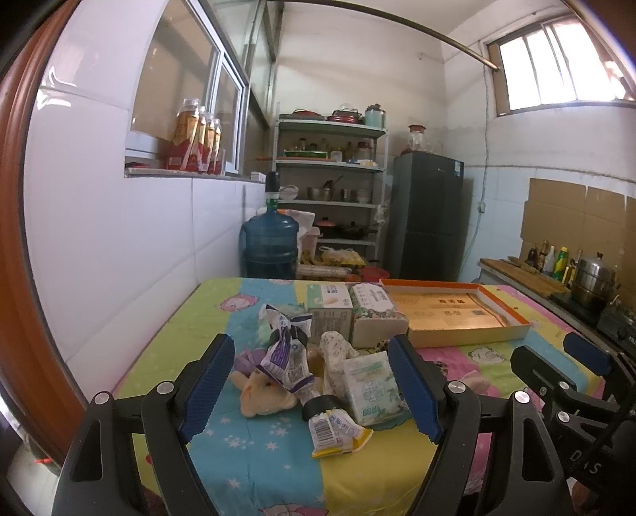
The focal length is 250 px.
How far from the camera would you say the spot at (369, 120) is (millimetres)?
~1917mm
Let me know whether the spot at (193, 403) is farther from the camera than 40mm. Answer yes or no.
yes
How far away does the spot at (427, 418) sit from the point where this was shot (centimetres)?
~6.6cm
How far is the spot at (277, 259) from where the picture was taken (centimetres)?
~116.7cm
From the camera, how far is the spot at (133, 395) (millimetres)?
~218mm
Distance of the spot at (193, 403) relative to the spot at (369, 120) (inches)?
~94.6in
